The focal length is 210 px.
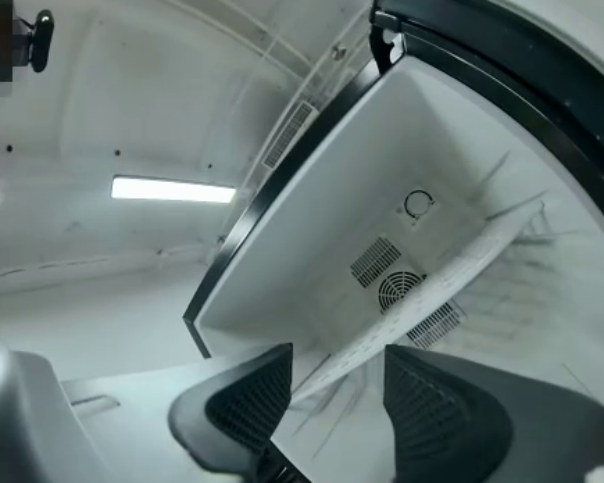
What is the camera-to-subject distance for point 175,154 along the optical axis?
216.3 cm

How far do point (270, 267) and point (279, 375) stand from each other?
0.182m

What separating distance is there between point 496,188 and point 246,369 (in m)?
0.246

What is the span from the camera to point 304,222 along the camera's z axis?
235 mm

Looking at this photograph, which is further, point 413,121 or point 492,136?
point 413,121

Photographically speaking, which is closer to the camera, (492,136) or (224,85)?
(492,136)

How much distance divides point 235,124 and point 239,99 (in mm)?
309

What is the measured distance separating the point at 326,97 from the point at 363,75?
8.678 ft

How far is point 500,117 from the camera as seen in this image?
9.0cm

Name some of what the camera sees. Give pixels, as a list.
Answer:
- white shelf [460, 264]

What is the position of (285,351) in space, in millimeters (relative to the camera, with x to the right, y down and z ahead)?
(-9, 51, 91)

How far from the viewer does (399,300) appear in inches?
11.89

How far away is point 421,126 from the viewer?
0.603 feet

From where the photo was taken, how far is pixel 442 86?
0.379ft

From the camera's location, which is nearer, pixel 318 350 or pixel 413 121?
pixel 413 121

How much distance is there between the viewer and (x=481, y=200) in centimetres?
20.1

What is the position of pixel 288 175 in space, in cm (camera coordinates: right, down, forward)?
(-1.3, -5.8, 18.3)

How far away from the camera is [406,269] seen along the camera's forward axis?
30.6 centimetres
